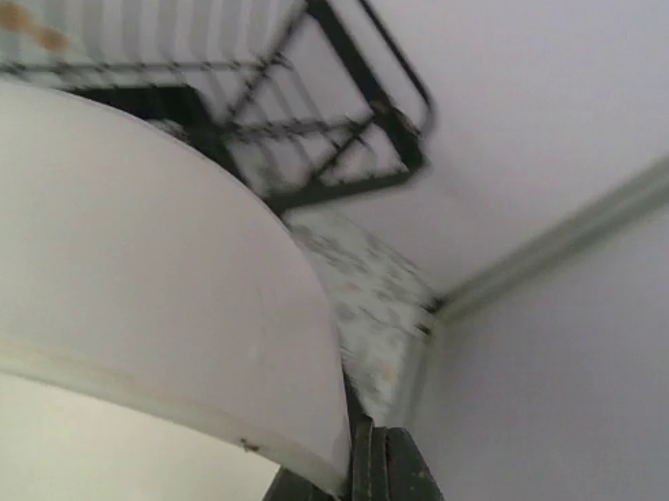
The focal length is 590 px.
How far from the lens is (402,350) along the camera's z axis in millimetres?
610

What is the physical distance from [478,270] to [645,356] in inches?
9.68

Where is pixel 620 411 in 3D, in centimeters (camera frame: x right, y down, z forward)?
(20.2, 11.4, 41.2)

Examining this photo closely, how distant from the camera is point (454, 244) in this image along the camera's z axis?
635 millimetres

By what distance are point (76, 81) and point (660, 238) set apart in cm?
53.4

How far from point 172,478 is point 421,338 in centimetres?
53.2

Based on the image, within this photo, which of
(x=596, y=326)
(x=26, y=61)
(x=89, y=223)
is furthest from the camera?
(x=26, y=61)

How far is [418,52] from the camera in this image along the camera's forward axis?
0.491m

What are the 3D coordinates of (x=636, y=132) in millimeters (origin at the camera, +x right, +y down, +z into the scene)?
(247, -96, 484)

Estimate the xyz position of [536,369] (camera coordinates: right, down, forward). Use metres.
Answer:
(0.177, 0.105, 0.515)

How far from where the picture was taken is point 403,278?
0.660m

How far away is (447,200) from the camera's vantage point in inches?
23.42

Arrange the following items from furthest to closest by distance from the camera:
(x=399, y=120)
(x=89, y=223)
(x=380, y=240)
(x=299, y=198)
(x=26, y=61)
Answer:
1. (x=380, y=240)
2. (x=26, y=61)
3. (x=399, y=120)
4. (x=299, y=198)
5. (x=89, y=223)

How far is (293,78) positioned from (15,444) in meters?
0.448

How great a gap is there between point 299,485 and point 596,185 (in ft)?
1.726

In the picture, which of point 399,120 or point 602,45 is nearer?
point 399,120

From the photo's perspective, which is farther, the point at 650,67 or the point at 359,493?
the point at 650,67

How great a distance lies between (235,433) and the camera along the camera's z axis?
64 mm

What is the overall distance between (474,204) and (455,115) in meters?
0.104

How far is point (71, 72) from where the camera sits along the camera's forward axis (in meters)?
0.543

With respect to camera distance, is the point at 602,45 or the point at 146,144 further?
the point at 602,45

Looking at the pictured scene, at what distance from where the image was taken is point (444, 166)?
0.566 meters

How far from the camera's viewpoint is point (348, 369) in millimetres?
559
